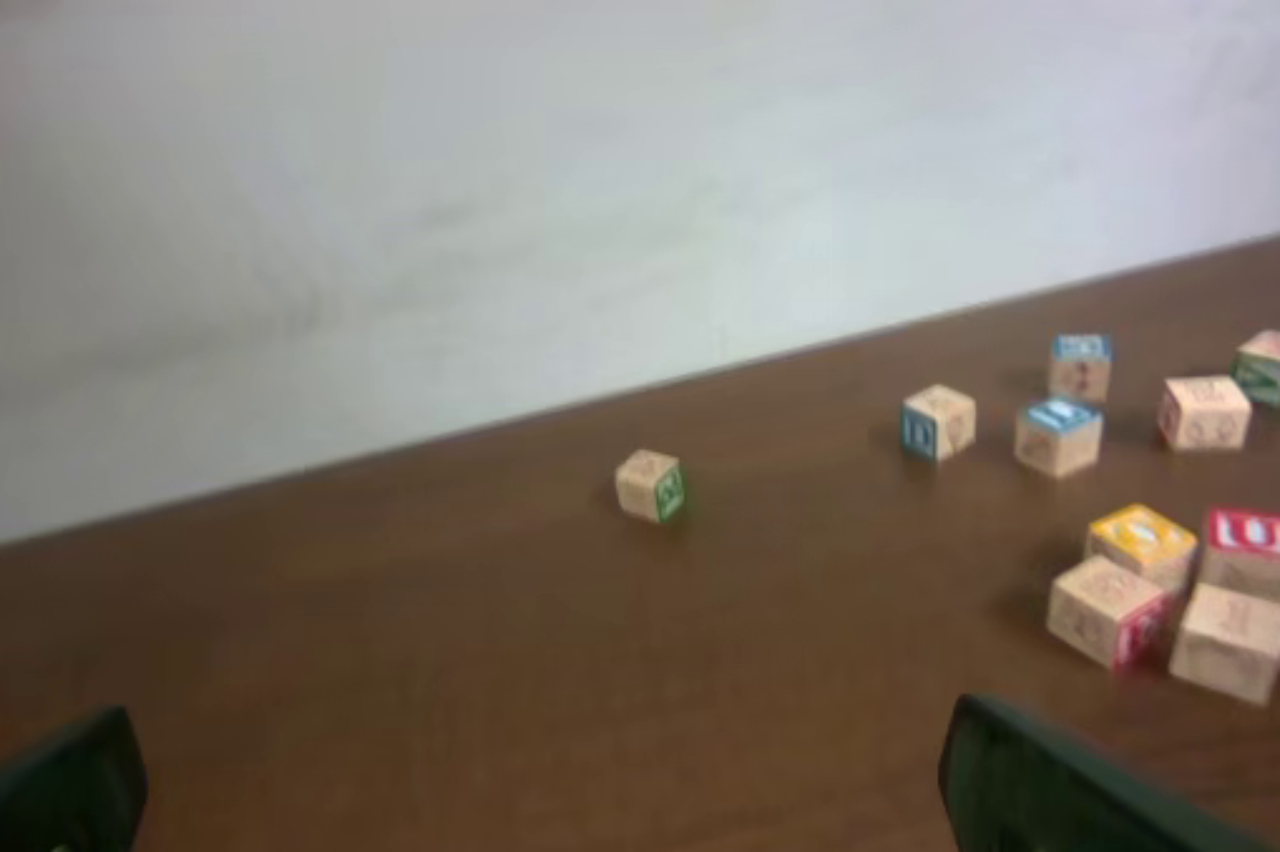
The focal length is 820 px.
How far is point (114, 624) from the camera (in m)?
0.55
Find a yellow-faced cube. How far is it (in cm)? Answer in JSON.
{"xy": [1135, 536], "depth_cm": 37.1}
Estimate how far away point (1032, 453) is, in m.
0.47
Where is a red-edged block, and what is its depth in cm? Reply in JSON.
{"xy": [1253, 566], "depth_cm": 34.9}
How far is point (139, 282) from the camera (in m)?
0.58
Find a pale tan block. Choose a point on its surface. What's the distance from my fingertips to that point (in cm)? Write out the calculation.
Where the fingertips would meet: at (540, 742), depth ≈ 9.5 cm
Pale tan block: at (1235, 629), depth ≈ 31.8 cm
Forward = object depth - fingertip depth = 31.8 - 9.5 = 22.3 cm
Right of the fingertips ≈ 27.2 cm
Down from the fingertips ≈ 3.6 cm
Distance = √(forward² + right² + down²) = √(22.3² + 27.2² + 3.6²) = 35.4 cm
